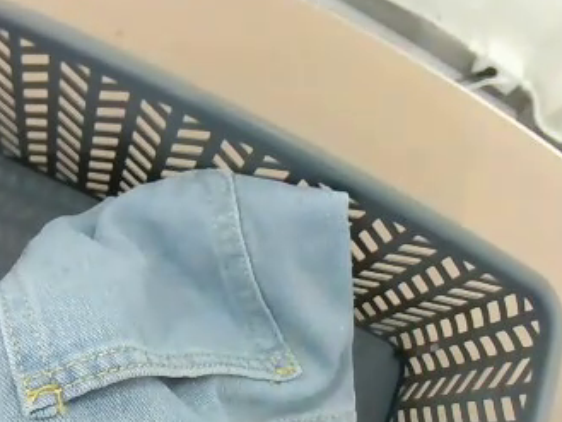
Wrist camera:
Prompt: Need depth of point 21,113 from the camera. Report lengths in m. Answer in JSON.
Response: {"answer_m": 0.256}

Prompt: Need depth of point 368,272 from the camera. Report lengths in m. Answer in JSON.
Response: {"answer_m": 0.279}

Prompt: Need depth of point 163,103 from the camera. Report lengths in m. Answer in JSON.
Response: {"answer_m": 0.223}

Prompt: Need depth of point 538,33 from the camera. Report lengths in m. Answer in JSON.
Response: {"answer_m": 1.376}

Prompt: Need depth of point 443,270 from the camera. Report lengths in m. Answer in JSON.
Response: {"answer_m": 0.258}

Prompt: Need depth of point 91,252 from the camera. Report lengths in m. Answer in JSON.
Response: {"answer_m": 0.207}

